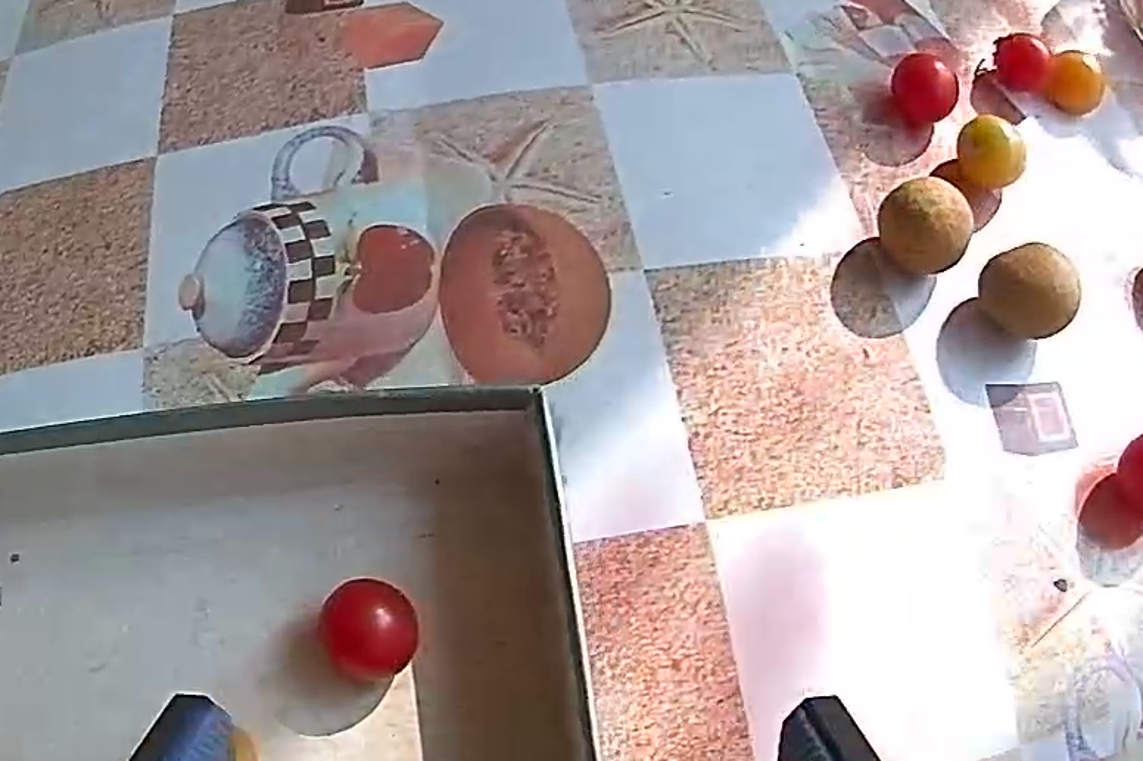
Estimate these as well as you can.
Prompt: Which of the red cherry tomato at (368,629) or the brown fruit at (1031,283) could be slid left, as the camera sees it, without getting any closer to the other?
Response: The red cherry tomato

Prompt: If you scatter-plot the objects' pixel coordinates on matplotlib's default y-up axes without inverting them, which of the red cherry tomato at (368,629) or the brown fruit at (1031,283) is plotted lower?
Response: The brown fruit

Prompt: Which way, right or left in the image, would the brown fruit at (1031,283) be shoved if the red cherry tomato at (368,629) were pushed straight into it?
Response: Right

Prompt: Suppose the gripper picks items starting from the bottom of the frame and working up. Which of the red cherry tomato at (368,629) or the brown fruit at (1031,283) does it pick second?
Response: The brown fruit

